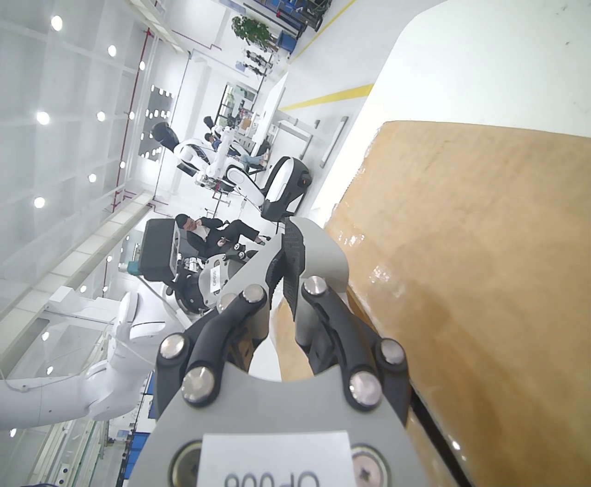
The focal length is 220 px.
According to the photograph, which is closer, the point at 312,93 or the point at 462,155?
the point at 462,155

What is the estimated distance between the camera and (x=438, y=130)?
12.1 centimetres

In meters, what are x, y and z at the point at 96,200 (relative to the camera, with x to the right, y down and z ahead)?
(-5.334, -0.881, 5.843)

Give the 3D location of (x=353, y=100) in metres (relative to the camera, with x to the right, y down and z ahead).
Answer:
(0.575, -1.178, 1.928)

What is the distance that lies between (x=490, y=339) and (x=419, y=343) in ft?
0.10

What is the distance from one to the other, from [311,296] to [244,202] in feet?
16.42

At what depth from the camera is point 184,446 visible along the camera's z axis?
43mm

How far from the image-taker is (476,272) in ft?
0.27

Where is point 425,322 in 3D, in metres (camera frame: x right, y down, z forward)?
(0.061, 0.041, 0.096)

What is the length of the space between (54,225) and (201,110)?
4.72 meters

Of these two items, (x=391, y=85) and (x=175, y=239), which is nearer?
(x=175, y=239)

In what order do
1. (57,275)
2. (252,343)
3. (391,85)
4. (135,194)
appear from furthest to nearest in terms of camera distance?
(135,194)
(57,275)
(391,85)
(252,343)

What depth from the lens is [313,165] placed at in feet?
7.36

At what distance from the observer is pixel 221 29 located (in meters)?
5.15

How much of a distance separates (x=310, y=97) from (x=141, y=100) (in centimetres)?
564.5

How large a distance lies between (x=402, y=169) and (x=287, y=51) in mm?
6355

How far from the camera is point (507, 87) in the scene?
233mm

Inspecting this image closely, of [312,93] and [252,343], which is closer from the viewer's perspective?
[252,343]

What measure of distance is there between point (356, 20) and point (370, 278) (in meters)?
3.53

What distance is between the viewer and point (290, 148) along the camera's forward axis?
10.266 ft

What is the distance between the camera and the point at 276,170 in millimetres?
2203

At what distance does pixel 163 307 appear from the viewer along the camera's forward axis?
31.4 centimetres

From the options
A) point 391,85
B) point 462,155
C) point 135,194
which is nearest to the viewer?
point 462,155
